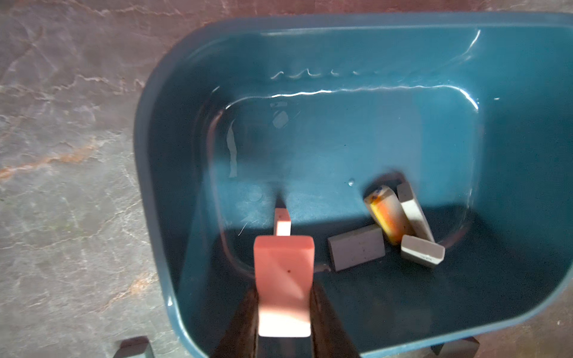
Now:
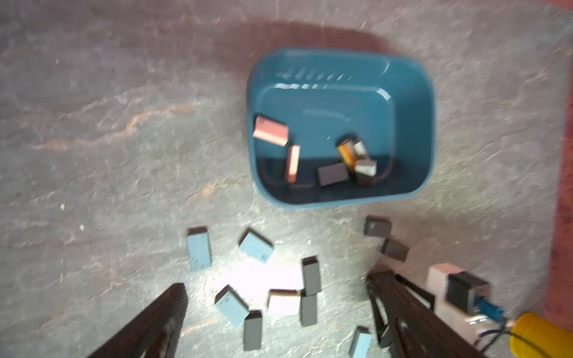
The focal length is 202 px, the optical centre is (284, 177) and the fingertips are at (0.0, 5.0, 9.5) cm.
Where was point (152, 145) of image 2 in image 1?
[32, 223]
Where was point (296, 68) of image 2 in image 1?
[285, 61]
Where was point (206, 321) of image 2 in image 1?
out of view
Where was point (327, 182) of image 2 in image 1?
[346, 264]
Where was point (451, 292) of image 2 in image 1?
out of view
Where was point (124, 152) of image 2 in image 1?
out of view
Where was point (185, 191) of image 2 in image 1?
[103, 289]
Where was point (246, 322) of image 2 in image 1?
out of view
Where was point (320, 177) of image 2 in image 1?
[334, 255]
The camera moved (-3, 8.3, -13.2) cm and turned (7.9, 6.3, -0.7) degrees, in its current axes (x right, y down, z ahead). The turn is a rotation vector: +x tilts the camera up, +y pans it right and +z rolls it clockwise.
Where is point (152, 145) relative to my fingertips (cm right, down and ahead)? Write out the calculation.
Same point in image 1: (32, 223)
Lens distortion: small
Corrected for the turn = (32, 223) rotated by (-7.9, -6.3, 0.7) degrees = (-50, 260)
Shift in x = -50 - 152 = -202 px
Pixels from centre = -50 - 284 = -334 px
Depth = (focal length · move right - pixels from centre · move ahead) / shift = (202 · (-3) - (-334) · (-13.2)) / (-202) = (-606 - 4408.8) / (-202) = -5014.8 / (-202) = 24.8 cm
Right of the camera ≈ -16.1 cm
Down from the camera ≈ -3.8 cm
Offset = (right, down, depth) - fingertips = (-16.1, -3.8, 24.8) - (0.0, 5.0, 9.5) = (-16.1, -8.8, 15.3) cm
Between the fingers? no
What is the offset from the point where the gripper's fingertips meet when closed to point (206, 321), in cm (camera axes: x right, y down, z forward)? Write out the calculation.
Same point in image 1: out of view, so can't triangulate
Depth ≈ 27.5 cm
Right of the camera ≈ -10.6 cm
Down from the camera ≈ 18.4 cm
Offset = (right, down, depth) - fingertips = (-10.6, 18.4, 27.5) - (0.0, 5.0, 9.5) = (-10.6, 13.4, 18.0) cm
Between the fingers? no
